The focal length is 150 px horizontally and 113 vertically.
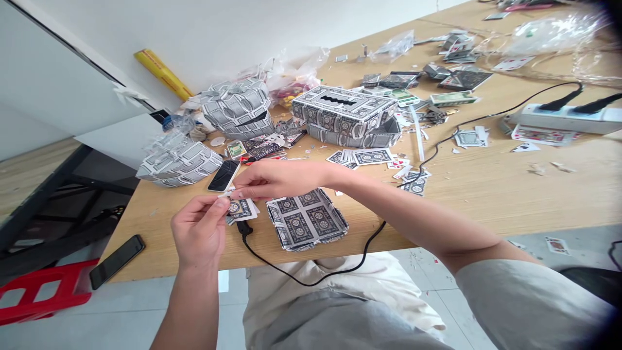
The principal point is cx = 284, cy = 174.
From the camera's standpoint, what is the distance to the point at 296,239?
330 millimetres

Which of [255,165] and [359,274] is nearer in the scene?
[255,165]

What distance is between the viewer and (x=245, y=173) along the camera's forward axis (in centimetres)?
19.8

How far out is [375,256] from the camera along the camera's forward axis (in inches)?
15.48

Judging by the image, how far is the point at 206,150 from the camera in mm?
466

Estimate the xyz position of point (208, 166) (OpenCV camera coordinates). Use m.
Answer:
(-0.250, -0.034, 0.502)

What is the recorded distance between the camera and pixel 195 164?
0.46 meters

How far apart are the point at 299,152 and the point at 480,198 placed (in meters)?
0.41

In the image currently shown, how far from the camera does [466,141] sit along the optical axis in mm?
358

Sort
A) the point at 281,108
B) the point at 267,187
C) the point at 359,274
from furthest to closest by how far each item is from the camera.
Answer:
the point at 281,108 → the point at 359,274 → the point at 267,187

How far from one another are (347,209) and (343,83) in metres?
0.68

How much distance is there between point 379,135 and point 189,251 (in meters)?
0.47

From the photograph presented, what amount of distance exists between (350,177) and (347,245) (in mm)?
223

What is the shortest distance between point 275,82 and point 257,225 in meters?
0.71

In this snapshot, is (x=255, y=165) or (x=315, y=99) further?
(x=315, y=99)

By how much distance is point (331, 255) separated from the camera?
11.88 inches

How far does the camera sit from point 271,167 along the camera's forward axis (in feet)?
0.61

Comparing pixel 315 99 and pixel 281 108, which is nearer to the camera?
pixel 315 99

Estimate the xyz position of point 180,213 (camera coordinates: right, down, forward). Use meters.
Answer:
(-0.149, 0.074, 0.218)

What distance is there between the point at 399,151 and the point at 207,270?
51.4 centimetres

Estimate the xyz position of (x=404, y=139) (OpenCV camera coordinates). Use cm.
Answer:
(32.3, -12.3, 40.6)

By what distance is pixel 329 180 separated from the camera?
0.599 ft

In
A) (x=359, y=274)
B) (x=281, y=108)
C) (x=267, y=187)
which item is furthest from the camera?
(x=281, y=108)
